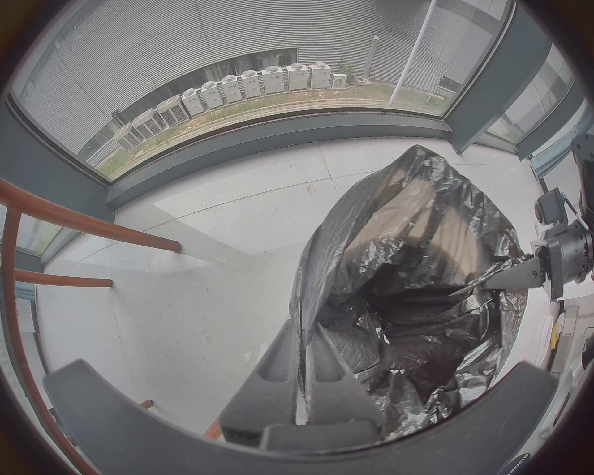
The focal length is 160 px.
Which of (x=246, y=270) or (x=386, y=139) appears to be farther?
(x=386, y=139)

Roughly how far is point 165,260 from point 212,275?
0.519 ft

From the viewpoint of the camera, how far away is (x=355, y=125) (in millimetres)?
414

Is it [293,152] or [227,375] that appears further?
[293,152]

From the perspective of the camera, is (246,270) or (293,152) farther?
(293,152)

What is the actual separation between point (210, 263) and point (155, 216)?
26.1 centimetres

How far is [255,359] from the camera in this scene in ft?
1.044

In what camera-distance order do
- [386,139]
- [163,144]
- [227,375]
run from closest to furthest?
[227,375], [163,144], [386,139]

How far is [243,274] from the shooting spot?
0.365m

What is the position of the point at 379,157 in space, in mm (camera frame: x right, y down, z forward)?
(267, -256, 447)

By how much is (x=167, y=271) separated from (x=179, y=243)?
0.085 m

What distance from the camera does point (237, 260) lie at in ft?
1.221

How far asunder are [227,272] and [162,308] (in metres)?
0.228

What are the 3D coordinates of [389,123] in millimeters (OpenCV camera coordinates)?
(311, -380, 420)

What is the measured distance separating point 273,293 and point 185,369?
1.103ft

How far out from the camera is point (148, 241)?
0.270m

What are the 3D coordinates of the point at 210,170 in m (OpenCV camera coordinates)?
(-0.259, -0.204, 0.431)

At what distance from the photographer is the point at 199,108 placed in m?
0.320

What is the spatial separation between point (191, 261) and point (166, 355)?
0.288 meters

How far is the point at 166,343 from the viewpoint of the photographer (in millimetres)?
316

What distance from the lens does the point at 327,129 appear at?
0.415 meters

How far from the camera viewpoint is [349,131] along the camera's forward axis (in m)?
0.433

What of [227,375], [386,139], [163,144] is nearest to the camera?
[227,375]
